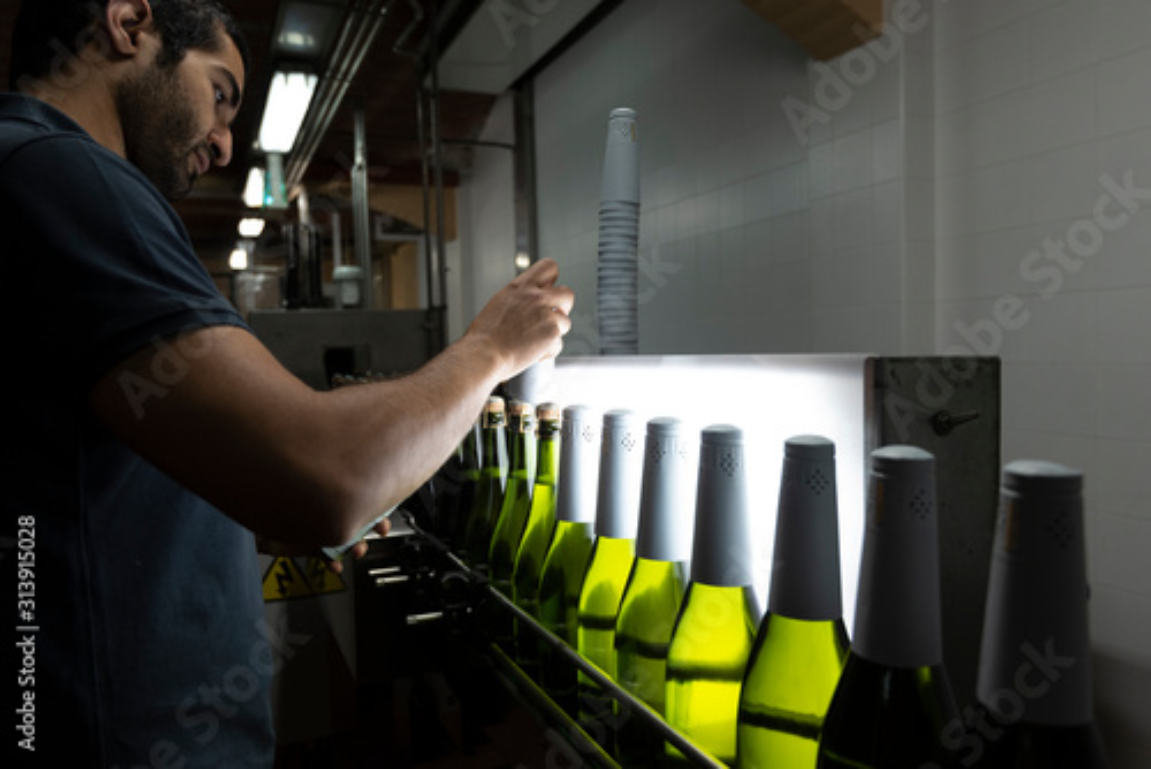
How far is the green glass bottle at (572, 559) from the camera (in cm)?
79.9
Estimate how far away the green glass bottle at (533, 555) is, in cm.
95.7
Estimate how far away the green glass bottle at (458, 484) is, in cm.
121.1
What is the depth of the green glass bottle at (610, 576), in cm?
71.2
